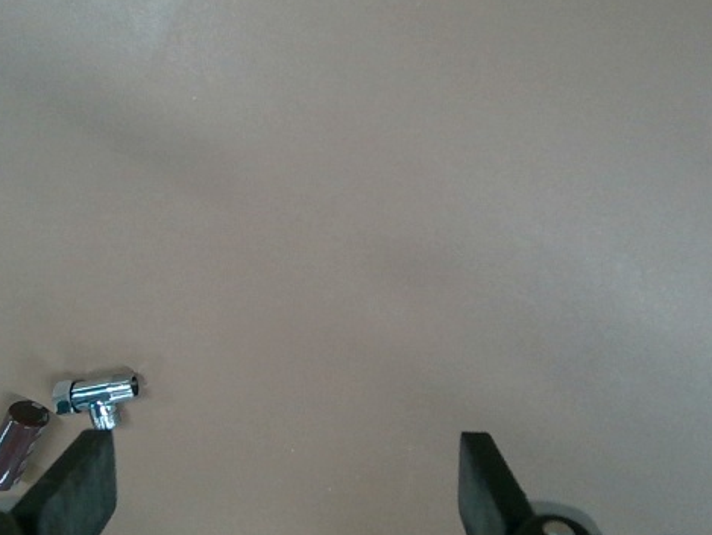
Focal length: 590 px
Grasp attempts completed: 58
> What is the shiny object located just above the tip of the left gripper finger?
A chrome T-shaped pipe fitting
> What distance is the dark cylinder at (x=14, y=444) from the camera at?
Somewhere near 0.419 m.
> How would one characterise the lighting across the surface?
The lighting is soft and somewhat dim, with faint pale reflections on the surface.
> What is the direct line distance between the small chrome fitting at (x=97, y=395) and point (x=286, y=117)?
My estimate is 0.240 m.
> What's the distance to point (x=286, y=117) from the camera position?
I'd estimate 0.398 m.
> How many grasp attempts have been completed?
58 grasp attempts
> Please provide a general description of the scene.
The view shows a mostly empty, plain greyish-beige surface, with two dark gripper fingers entering from the bottom edge. Near the lower left corner lie a shiny metal fitting and a dark reddish-brown cylindrical object, the latter partly cut off by the frame.
